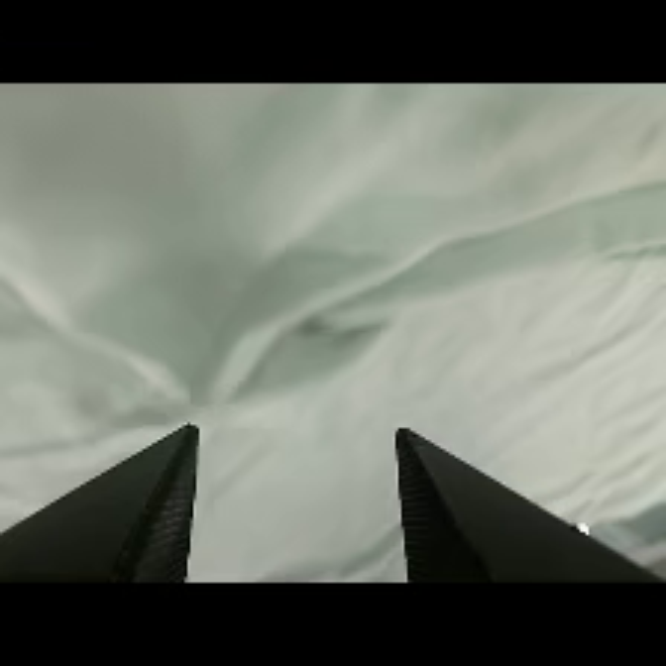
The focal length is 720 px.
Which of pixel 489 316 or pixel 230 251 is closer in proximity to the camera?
pixel 230 251

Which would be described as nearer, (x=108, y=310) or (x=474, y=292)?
(x=108, y=310)

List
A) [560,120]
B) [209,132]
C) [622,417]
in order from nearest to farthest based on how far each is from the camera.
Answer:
[209,132]
[560,120]
[622,417]

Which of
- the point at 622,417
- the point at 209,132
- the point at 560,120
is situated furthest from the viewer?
the point at 622,417

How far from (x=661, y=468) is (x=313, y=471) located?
27.6 centimetres

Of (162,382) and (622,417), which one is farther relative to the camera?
(622,417)

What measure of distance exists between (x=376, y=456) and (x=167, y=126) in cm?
16.9

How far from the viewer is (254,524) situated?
28.2 cm

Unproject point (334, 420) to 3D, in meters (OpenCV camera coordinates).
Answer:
(0.009, 0.028, 0.263)

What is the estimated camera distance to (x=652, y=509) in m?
0.487

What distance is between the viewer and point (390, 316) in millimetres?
241

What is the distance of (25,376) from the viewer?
19.0 cm

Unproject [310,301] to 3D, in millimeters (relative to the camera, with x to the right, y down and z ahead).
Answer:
(0, -13, 220)

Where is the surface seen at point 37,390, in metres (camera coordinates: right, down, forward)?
(-0.074, 0.013, 0.195)

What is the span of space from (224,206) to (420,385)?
12.2 centimetres

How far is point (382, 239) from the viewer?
217 mm

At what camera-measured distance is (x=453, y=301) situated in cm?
25.1

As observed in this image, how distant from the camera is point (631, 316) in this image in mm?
312

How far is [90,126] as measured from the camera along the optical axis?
0.515 ft

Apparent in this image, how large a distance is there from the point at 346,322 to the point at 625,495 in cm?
30.2

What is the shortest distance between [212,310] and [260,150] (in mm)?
49

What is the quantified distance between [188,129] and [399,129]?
60 mm

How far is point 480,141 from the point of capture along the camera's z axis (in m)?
0.210
